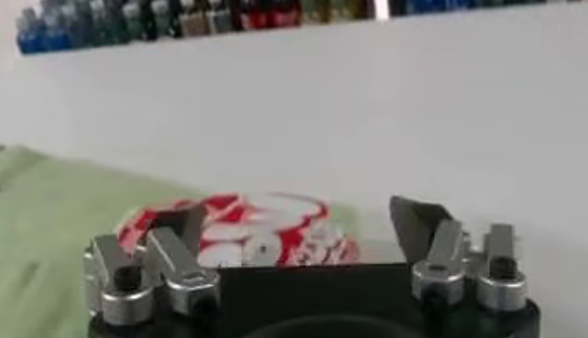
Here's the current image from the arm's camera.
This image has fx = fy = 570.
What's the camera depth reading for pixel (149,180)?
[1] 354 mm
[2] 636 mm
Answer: [1] 354 mm
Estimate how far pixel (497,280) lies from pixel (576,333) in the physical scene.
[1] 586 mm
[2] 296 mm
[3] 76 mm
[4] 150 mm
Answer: [3] 76 mm
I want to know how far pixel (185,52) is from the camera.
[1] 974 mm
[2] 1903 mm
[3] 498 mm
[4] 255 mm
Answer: [3] 498 mm
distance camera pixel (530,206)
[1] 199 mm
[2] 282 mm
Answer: [2] 282 mm
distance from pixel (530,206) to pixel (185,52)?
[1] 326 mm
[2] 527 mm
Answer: [1] 326 mm
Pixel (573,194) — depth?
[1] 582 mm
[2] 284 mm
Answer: [2] 284 mm
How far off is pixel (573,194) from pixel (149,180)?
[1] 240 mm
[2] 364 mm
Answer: [1] 240 mm
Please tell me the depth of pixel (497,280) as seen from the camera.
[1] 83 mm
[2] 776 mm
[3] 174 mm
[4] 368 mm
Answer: [3] 174 mm
